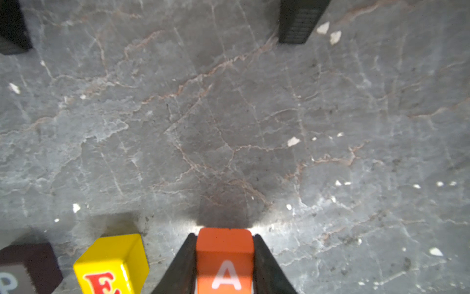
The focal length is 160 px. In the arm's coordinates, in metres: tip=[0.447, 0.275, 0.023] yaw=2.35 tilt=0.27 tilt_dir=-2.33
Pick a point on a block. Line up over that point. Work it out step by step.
Block: pixel (111, 267)
Spot straight below the gripper: (227, 240)
Gap right in the image ≈ -0.063 m
Gap up in the image ≈ -0.010 m
Image right, in the arm's axes = (cos(yaw), sin(yaw)) = (cos(2.35), sin(2.35)) = (-0.703, 0.711)
Image up, in the arm's axes = (-sin(yaw), cos(yaw)) = (-0.711, -0.703)
Move = gap right × image right + gap up × image up = -0.063 × (-0.703, 0.711) + (-0.010) × (-0.711, -0.703) = (0.051, -0.038) m
Goal = tip + move = (0.447, 0.275) + (0.051, -0.038) = (0.498, 0.237) m
Length of the move = √(0.051² + (-0.038)²) = 0.064 m
Lined up already (within 0.02 m)? 0.064 ≥ 0.02, so no
